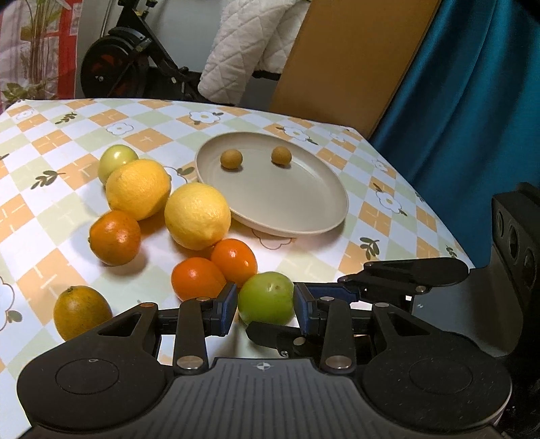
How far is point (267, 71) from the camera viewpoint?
75.0 cm

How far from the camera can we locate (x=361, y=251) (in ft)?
0.957

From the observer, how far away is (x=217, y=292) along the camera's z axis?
173mm

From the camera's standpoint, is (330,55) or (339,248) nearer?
(339,248)

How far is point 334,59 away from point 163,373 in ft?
2.368

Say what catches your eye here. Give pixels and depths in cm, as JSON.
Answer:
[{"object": "checked worktop", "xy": [51, 162], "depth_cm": 22.7}]

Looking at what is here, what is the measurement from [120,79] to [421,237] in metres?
1.308

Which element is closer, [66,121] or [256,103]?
[66,121]

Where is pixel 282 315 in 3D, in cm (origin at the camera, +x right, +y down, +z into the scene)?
(1.3, 5.8, 16.3)

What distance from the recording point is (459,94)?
1.394 feet

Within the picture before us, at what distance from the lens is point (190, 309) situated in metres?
0.094

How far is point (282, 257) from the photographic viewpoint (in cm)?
24.9

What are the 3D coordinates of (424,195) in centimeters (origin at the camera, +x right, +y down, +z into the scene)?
(42.8, -9.0, 57.2)

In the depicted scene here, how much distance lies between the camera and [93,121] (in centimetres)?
31.0

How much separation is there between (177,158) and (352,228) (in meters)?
0.245

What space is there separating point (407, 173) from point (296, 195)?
49.6 cm

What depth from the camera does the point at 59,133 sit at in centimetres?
26.7
